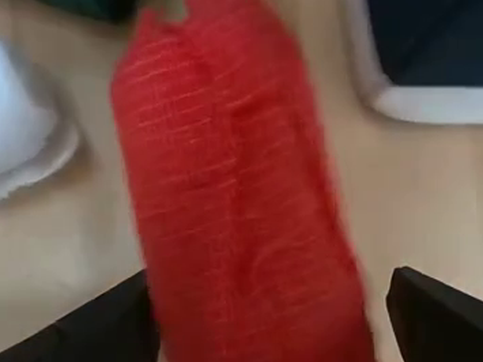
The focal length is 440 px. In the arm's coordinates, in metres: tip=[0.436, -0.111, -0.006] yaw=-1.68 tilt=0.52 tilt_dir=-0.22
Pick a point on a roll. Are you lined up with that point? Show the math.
Roll: at (248, 232)
Going straight down, the gripper lands at: (289, 293)
Gap right in the picture: about -0.012 m
Gap up in the picture: about 0.014 m
Picture right, in the arm's axes = (cos(yaw), sin(yaw)) = (cos(-1.68), sin(-1.68)) = (-0.109, -0.994)
Picture up, in the arm's axes = (-sin(yaw), cos(yaw)) = (0.994, -0.109)
Move = gap right * picture right + gap up * picture up = -0.012 * (-0.109, -0.994) + 0.014 * (0.994, -0.109) = (0.015, 0.010) m
Target = tip + move = (0.436, -0.111) + (0.015, 0.010) = (0.451, -0.101) m
Length of the move = sqrt(0.015^2 + 0.010^2) = 0.018 m
Lined up (within 0.02 m)? 0.018 < 0.02, so yes
